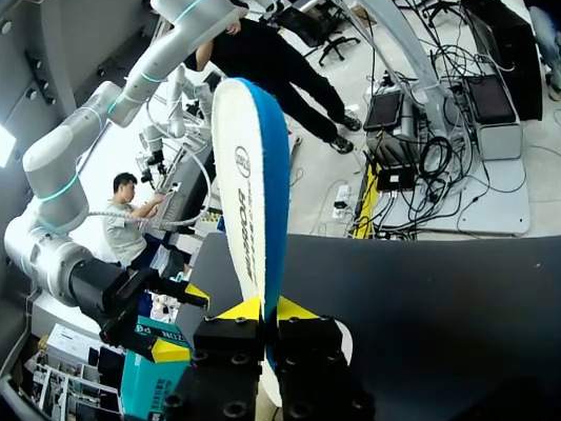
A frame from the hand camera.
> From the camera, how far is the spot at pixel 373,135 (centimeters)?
about 95.4 centimeters
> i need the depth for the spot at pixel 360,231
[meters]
about 1.108 meters
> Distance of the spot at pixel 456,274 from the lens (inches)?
about 6.7 inches
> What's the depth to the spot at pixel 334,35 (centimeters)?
about 251.8 centimeters
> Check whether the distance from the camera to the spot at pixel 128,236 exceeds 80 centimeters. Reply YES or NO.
YES
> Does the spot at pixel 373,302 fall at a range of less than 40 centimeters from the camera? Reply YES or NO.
YES
